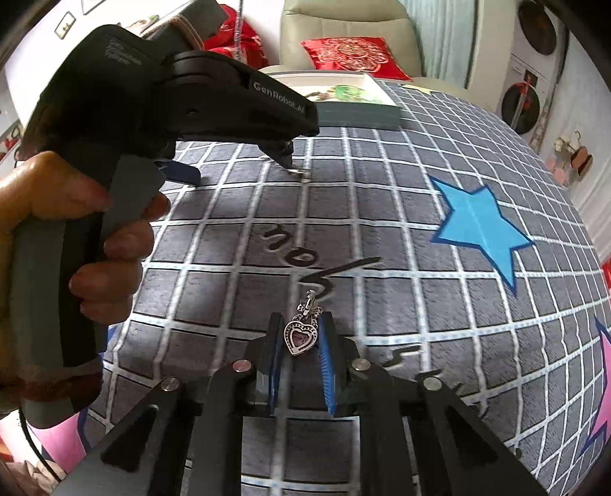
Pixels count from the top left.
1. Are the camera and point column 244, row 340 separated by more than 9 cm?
yes
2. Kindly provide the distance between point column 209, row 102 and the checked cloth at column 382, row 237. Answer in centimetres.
13.6
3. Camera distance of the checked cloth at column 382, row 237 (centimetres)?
16.3
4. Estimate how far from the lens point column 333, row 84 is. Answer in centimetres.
38.0
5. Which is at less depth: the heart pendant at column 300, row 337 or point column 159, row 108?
point column 159, row 108
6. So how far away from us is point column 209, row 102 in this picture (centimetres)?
7.2
